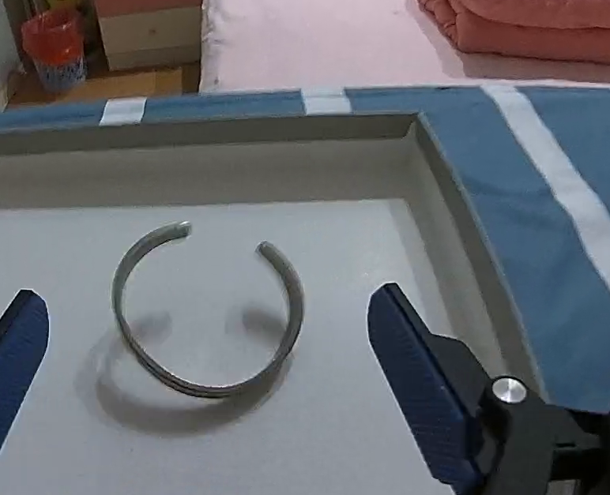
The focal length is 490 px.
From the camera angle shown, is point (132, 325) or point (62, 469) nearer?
point (62, 469)

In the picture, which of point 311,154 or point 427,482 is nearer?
point 427,482

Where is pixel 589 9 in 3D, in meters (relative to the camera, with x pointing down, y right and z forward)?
(-0.494, 0.688, 0.891)

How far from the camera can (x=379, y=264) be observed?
0.209 m

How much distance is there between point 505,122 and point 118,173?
23.5 centimetres

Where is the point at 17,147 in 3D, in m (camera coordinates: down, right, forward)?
(-0.050, -0.150, 0.221)

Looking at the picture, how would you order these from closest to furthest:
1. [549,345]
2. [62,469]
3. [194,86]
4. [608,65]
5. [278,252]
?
[62,469] → [549,345] → [278,252] → [608,65] → [194,86]

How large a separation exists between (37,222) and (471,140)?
244 mm

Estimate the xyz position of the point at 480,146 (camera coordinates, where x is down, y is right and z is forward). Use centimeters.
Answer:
(-5.5, 10.4, 26.9)

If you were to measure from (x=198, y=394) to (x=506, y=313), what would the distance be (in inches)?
4.29

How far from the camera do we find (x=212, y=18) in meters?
1.146

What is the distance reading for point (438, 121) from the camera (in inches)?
11.22

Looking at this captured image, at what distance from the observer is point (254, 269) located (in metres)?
0.205

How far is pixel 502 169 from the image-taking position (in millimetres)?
256

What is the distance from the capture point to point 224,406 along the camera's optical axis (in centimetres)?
16.3

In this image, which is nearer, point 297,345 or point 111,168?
point 297,345

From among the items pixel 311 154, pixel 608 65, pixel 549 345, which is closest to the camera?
pixel 549 345

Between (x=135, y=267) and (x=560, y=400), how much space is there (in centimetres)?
18.4

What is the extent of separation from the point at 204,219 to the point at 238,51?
0.887 meters

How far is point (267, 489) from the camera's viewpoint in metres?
0.144

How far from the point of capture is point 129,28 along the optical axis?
5.462ft

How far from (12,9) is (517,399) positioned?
7.360 feet

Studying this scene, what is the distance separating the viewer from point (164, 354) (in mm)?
175
